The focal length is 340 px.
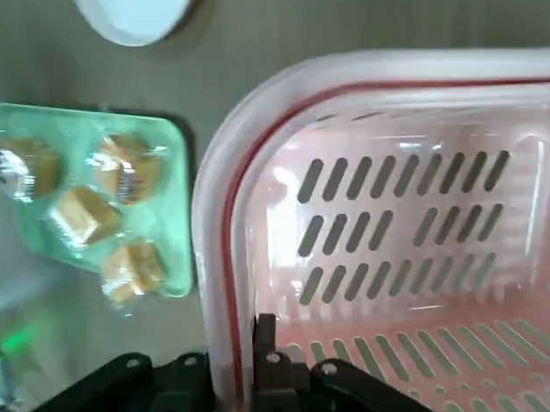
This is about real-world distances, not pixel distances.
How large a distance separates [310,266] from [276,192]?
0.074 m

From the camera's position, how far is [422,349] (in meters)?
0.242

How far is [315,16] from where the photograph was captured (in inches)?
13.14

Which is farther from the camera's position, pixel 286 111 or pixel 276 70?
pixel 276 70

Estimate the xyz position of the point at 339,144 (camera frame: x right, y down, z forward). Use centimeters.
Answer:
(4.3, -4.1, 22.6)

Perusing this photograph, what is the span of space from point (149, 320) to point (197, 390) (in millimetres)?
537

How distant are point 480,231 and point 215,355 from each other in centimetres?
25.6

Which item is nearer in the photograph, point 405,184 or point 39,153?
point 405,184

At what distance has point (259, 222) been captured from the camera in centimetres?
21.8

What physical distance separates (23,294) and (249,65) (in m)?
0.687

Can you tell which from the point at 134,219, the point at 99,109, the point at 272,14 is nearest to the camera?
the point at 272,14

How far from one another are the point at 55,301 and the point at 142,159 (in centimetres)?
43.0

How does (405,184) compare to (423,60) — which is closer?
(423,60)

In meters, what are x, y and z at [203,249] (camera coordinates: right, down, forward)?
(-0.019, 0.012, 0.092)

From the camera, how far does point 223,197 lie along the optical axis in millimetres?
89

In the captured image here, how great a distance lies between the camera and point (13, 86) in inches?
20.81

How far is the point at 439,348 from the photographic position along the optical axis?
0.242 m

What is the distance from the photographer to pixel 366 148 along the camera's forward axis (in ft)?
0.757

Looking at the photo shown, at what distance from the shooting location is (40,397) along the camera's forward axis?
2.682 feet

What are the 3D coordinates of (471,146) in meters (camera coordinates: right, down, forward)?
(0.141, -0.043, 0.244)

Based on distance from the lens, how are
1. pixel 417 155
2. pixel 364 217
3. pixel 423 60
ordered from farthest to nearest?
1. pixel 364 217
2. pixel 417 155
3. pixel 423 60

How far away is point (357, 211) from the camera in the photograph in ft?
0.844

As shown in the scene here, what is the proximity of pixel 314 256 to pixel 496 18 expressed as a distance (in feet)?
0.814
